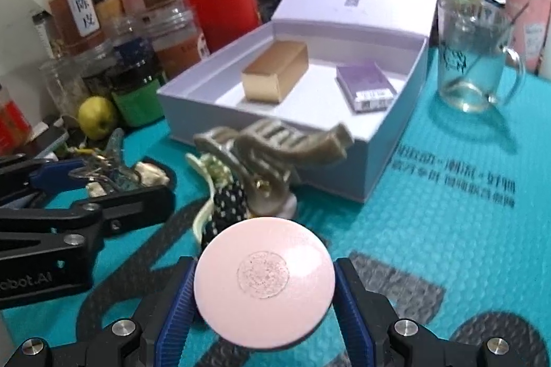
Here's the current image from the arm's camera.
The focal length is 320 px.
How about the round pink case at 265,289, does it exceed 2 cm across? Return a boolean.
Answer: True
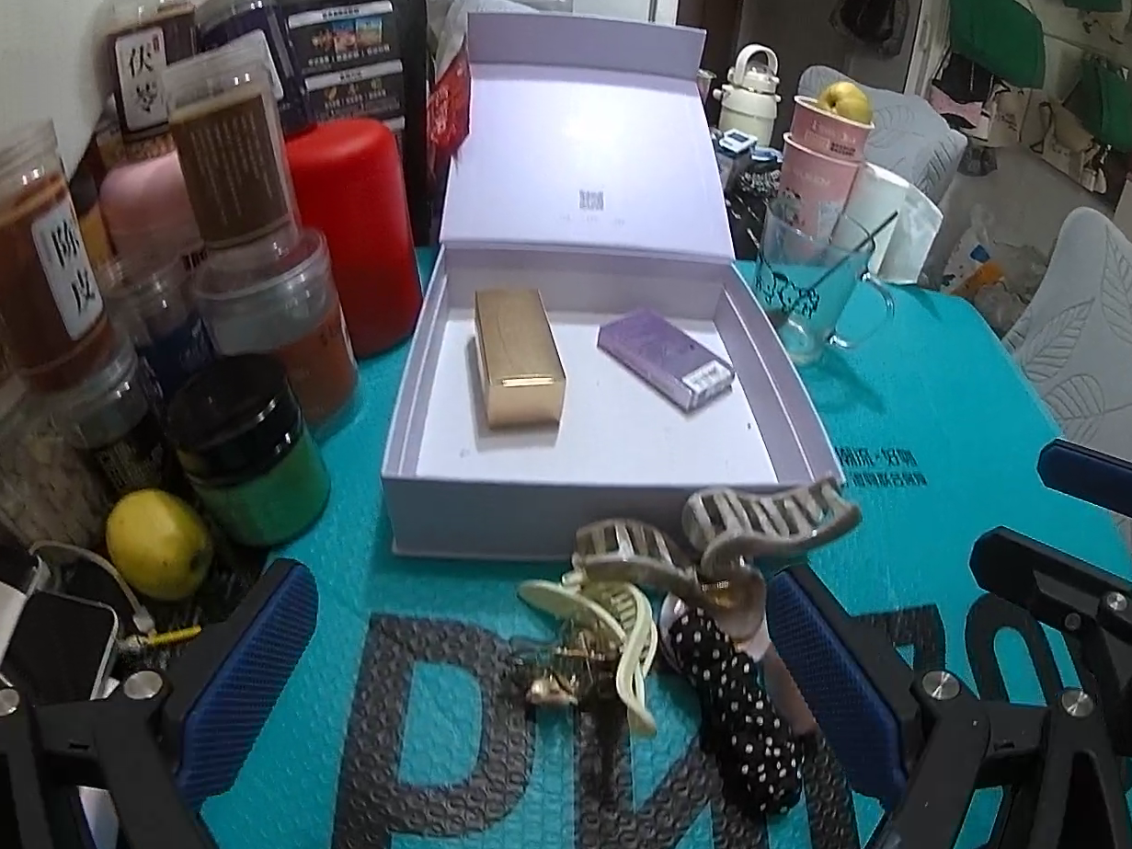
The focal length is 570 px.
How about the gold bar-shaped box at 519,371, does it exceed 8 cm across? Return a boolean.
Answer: False
